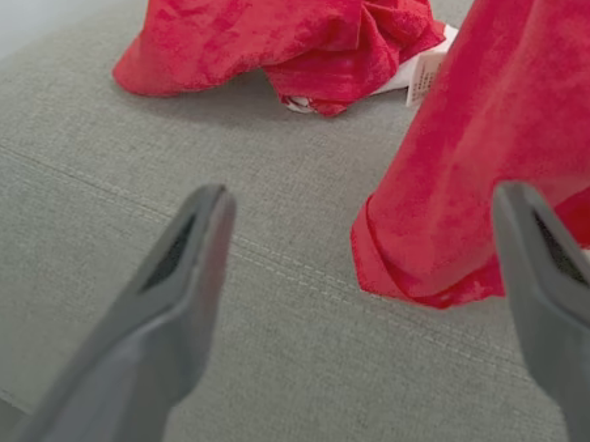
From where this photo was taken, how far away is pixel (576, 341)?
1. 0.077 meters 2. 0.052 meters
1
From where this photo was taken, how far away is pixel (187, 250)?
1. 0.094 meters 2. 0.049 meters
1
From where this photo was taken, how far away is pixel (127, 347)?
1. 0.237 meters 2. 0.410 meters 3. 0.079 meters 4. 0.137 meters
3
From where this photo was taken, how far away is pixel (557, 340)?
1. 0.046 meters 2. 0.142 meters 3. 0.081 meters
3
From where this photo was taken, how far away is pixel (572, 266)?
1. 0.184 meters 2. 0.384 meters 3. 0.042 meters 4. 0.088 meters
4
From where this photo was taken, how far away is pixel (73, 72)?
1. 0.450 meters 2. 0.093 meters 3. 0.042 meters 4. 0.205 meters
1
